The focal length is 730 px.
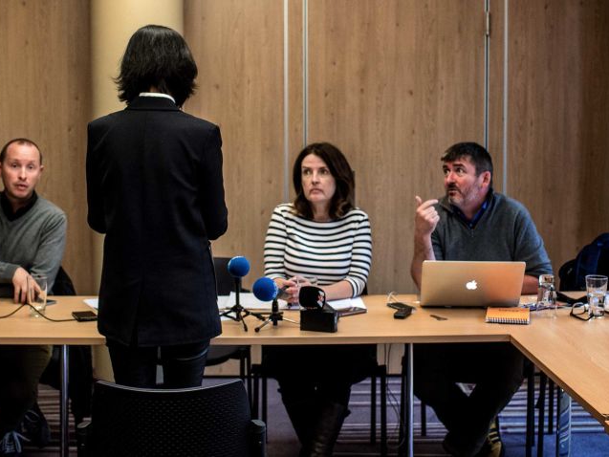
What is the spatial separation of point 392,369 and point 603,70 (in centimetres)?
228

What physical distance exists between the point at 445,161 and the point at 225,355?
53.9 inches

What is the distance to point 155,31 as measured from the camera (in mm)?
2052

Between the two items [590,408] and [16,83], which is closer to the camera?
[590,408]

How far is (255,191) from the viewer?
450 cm

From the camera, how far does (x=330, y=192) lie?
11.0 feet

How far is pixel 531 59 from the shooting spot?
14.9 ft

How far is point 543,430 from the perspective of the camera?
3403 mm

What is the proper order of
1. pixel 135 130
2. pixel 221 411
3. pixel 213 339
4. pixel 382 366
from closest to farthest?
pixel 221 411 → pixel 135 130 → pixel 213 339 → pixel 382 366

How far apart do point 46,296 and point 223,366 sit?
6.08 feet

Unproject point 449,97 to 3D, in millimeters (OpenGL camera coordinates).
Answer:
(892, 803, -4513)

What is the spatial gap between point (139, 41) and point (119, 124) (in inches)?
10.2

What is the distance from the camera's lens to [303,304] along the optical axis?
102 inches

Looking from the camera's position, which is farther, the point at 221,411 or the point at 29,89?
the point at 29,89

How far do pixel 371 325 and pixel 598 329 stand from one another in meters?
0.79

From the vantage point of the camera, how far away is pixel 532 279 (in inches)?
127

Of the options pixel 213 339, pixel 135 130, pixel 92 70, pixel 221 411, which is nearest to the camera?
pixel 221 411

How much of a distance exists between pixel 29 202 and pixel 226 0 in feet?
5.94

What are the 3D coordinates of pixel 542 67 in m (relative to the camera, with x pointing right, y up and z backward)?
(1.47, 0.99, -4.55)

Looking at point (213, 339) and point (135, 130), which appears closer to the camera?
point (135, 130)

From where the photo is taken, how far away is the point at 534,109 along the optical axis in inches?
180

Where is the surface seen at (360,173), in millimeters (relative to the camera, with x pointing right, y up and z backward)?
(349, 341, -4526)

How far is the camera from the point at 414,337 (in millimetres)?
2519
